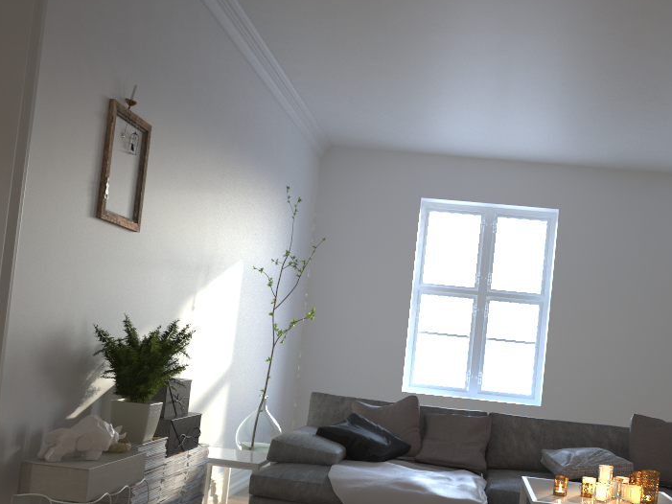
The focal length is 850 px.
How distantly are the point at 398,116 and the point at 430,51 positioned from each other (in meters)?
1.46

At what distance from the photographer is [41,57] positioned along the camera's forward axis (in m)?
2.90

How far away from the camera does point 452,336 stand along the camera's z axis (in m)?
7.56

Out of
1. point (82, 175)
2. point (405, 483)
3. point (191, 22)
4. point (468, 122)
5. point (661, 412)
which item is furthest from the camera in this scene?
point (661, 412)

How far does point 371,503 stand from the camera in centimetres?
373

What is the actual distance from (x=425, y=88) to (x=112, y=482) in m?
3.59

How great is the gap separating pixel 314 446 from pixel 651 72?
286cm

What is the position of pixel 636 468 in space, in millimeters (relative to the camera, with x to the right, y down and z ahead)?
(1680, 1209, 4599)

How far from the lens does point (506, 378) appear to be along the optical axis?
7.44 m

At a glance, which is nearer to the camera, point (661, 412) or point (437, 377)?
point (661, 412)

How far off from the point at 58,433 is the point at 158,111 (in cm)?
163

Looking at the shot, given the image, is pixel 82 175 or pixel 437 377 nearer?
pixel 82 175

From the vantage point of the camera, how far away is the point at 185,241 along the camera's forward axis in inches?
173

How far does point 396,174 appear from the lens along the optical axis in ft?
24.8

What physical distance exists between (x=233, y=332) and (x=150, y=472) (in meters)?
1.99

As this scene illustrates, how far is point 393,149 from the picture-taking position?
24.6ft

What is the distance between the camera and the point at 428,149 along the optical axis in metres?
7.36

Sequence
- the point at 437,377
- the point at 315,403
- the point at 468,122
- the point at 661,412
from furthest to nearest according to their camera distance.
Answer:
the point at 437,377, the point at 661,412, the point at 468,122, the point at 315,403

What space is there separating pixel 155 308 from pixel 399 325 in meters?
3.64

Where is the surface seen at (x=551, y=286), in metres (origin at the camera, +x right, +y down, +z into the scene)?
(1.86, 0.30, 7.23)

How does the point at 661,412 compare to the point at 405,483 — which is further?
the point at 661,412

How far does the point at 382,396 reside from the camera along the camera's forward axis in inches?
289

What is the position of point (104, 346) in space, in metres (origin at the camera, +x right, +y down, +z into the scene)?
(-0.90, 0.37, 3.36)
